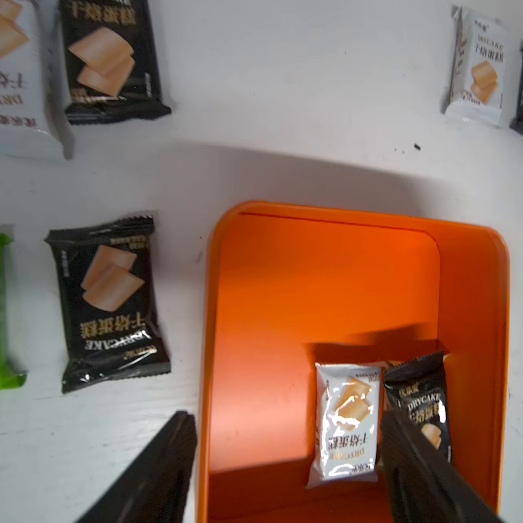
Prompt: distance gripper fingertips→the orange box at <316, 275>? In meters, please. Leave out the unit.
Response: 0.120

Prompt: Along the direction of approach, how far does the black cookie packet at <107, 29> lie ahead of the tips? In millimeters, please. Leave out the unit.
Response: 126

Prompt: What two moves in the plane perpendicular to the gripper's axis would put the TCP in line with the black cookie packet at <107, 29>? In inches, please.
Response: left by 3.8; up by 4.6

